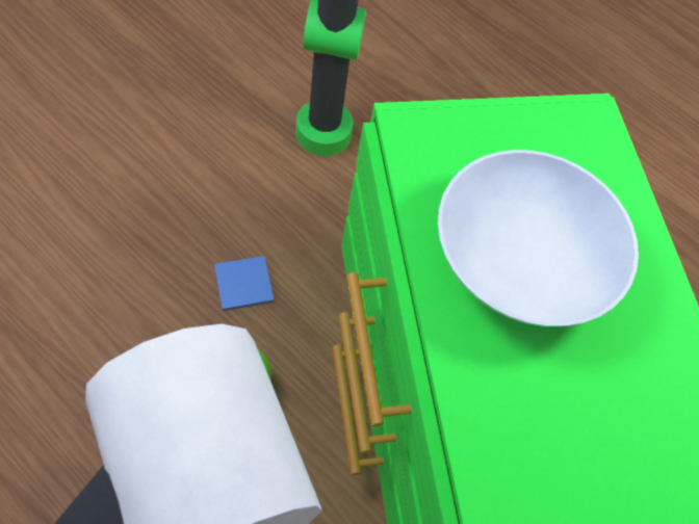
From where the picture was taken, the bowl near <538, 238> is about 67.6 cm away.
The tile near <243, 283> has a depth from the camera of 91.6 cm.
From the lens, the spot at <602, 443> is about 59.0 cm away.
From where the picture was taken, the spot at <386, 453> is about 76.3 cm away.
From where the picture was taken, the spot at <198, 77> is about 107.8 cm away.
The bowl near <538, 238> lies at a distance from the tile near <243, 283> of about 38.8 cm.
